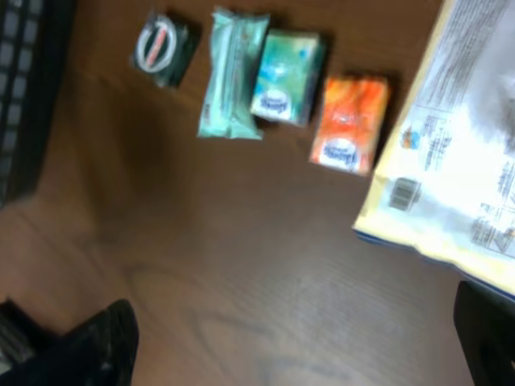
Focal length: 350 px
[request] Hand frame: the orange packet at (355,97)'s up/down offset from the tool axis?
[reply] 24 mm up
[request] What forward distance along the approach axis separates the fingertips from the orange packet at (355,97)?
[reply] 213 mm
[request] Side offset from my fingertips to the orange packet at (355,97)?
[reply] 56 mm to the right
